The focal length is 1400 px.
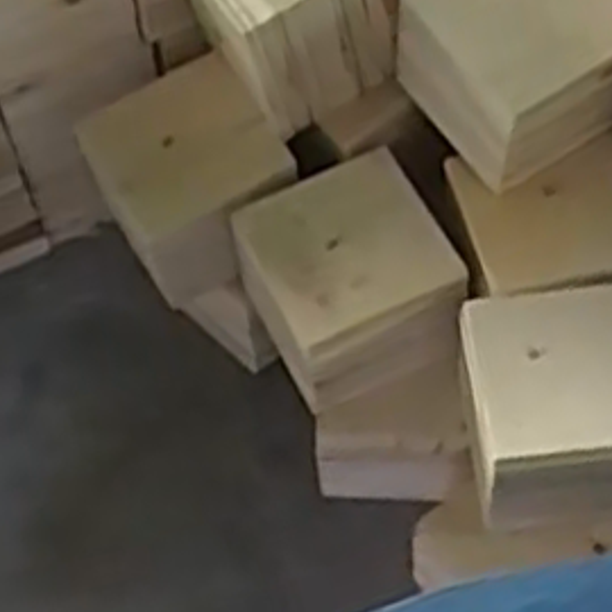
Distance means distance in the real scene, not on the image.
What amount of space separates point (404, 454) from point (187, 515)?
13.9cm

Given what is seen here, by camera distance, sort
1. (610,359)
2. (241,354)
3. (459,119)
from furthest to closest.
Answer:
(241,354)
(459,119)
(610,359)

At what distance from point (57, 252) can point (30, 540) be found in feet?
0.725

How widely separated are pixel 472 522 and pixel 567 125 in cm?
22.0

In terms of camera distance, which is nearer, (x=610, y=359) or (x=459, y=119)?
(x=610, y=359)

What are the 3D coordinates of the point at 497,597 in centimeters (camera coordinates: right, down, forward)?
(7.5, 11.4, 54.4)

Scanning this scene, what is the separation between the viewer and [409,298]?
0.732 m

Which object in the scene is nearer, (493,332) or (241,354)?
(493,332)

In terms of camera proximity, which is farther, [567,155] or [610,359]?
[567,155]

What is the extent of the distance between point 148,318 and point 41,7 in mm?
228

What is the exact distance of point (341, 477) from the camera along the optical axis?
0.814 m

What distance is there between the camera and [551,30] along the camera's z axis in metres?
0.730

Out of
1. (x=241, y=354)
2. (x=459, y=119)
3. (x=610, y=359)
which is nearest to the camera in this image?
(x=610, y=359)

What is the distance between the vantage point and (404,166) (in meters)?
0.821

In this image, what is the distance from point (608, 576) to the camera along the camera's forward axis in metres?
0.578

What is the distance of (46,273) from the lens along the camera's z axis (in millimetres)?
961

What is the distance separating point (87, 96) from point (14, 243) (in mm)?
121

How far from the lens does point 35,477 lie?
0.872 meters

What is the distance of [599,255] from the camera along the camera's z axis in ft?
2.394

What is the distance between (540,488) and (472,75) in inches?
8.63

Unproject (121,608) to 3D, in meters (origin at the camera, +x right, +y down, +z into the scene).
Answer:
(-0.106, 0.174, 0.809)

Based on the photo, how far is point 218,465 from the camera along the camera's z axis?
83.7cm

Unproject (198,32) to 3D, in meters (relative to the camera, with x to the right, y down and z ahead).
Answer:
(-0.067, -0.171, 0.872)
